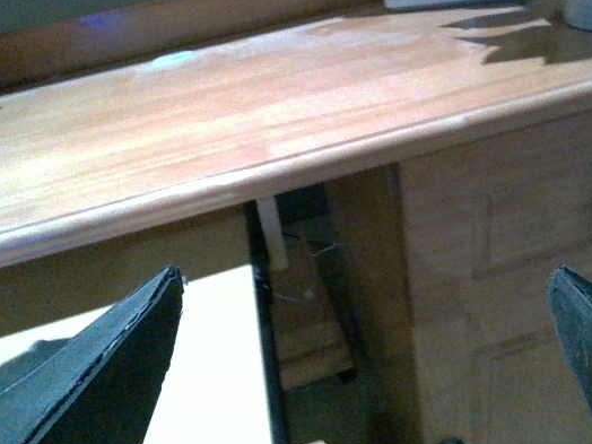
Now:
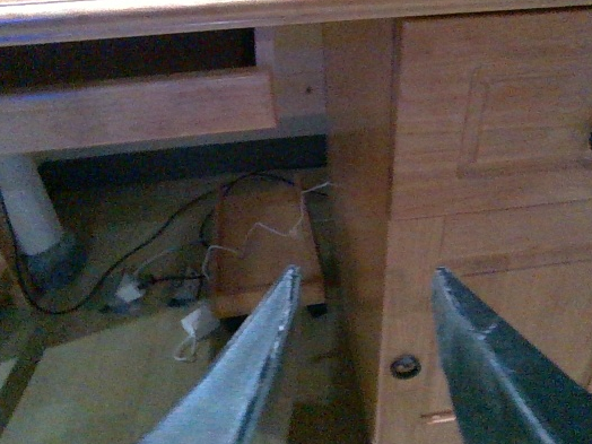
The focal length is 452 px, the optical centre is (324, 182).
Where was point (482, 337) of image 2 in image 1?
on the gripper
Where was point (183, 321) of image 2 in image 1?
hidden
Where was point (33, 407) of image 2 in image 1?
out of view
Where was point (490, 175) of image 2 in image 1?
[505, 270]
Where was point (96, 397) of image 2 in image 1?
out of view
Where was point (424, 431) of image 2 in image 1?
out of view
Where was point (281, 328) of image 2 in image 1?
on the gripper
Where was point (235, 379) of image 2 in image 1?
on the gripper
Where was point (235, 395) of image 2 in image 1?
on the gripper
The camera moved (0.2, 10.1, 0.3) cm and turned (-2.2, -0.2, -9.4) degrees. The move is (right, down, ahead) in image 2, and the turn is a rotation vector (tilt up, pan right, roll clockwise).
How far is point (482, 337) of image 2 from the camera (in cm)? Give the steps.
In image 1: it moves with the camera, so can't triangulate
Depth by eye ~ 7.5 cm
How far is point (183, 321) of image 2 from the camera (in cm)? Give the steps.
In image 1: hidden, so can't triangulate
Depth by eye ~ 99.0 cm
